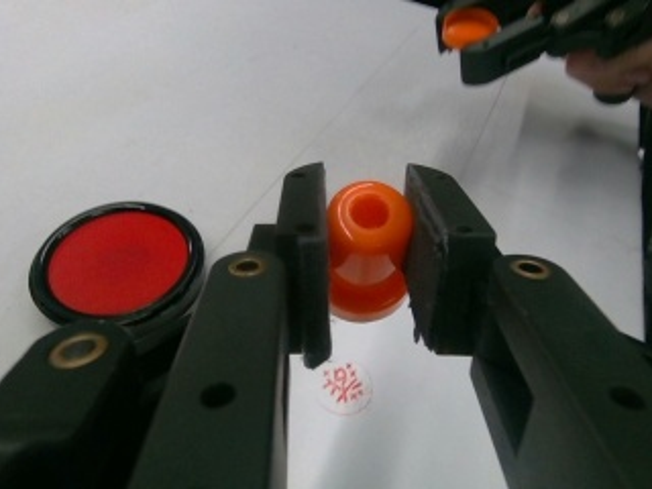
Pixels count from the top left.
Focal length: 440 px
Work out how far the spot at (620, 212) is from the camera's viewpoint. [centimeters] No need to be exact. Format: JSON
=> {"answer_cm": 27}
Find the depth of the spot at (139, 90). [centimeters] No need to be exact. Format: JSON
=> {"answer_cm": 29}
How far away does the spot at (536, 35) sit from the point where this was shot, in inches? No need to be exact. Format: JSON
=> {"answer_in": 8}
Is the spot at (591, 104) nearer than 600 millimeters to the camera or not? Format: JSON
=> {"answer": true}
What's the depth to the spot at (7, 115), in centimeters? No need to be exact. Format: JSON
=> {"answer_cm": 26}
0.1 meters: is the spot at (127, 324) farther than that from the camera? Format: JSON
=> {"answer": true}
